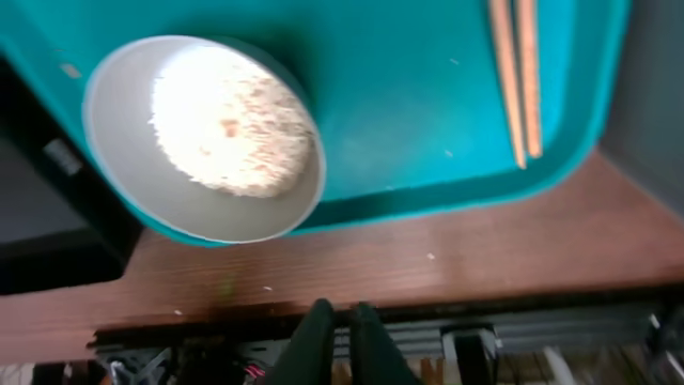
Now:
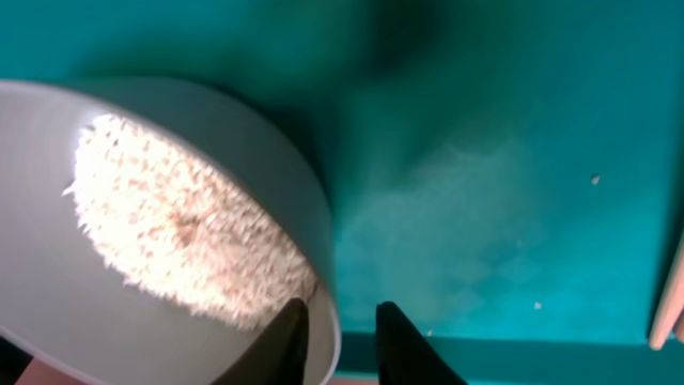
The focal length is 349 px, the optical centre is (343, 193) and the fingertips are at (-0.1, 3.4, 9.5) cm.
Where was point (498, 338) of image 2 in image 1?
[430, 183]
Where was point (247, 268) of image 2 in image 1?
[268, 149]
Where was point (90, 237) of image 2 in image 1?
[164, 151]
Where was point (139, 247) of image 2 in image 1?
[198, 148]
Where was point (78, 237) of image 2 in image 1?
[158, 151]
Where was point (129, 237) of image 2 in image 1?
[192, 145]
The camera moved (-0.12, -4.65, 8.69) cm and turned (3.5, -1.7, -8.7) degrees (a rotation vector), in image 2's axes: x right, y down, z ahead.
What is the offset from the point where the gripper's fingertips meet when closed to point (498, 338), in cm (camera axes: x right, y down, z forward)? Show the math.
Match in image 1: (430, 183)
Lens distortion: small
Without the rotation = (430, 183) rotated by (-3.5, 1.7, 8.7) degrees = (440, 218)
Shift in y = 218 − 338 = -120 px
Pixels from centre = 218 − 193 = 25 px
Depth = (focal length × move down − pixels from centre × move ahead) / shift = (349 × (-4.65) − 25 × 8.69) / (-120) = (-1622.85 − 217.25) / (-120) = -1840.1 / (-120) = 15.3 cm
Right of the camera = (x − centre x) × depth / focal length = (498 − 343) × 15.3 / 349 = 6.8 cm
Down from the camera = (y − centre y) × depth / focal length = (338 − 193) × 15.3 / 349 = 6.4 cm
Offset = (right, down, depth) − fingertips = (6.8, 6.4, 15.3) − (-0.1, 3.4, 9.5) = (6.9, 3.0, 5.8) cm
Is that point where the fingertips would close? no
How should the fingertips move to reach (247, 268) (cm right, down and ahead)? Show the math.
Match in image 1: (268, 149)
Lens distortion: small
Without the rotation = (268, 149) rotated by (-3.5, 1.7, 8.7) degrees = (285, 161)
Shift in y = 161 − 268 = -107 px
Pixels from centre = 161 − 193 = -32 px
Depth = (focal length × move down − pixels from centre × move ahead) / shift = (349 × (-4.65) − (-32) × 8.69) / (-107) = (-1622.85 − (-278.08)) / (-107) = -1344.77 / (-107) = 12.6 cm
Right of the camera = (x − centre x) × depth / focal length = (247 − 343) × 12.6 / 349 = -3.5 cm
Down from the camera = (y − centre y) × depth / focal length = (268 − 193) × 12.6 / 349 = 2.7 cm
Offset = (right, down, depth) − fingertips = (-3.5, 2.7, 12.6) − (-0.1, 3.4, 9.5) = (-3.4, -0.7, 3.1) cm
Is that point where the fingertips would close? no
